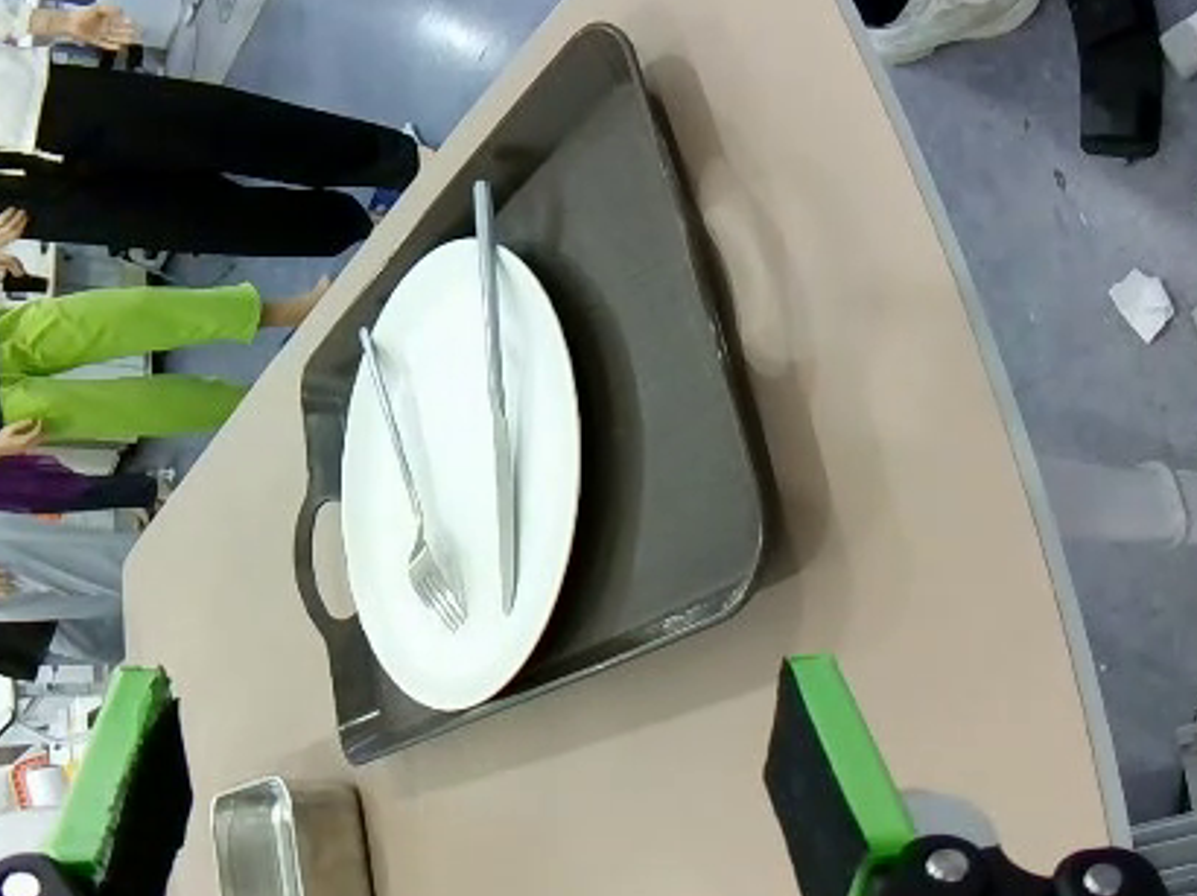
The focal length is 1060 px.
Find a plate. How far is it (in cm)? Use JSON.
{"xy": [430, 351], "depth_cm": 62.1}
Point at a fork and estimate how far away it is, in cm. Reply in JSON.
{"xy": [430, 579], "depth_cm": 60.0}
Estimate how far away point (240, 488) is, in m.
0.943
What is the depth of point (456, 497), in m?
0.586
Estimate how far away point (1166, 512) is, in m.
0.730
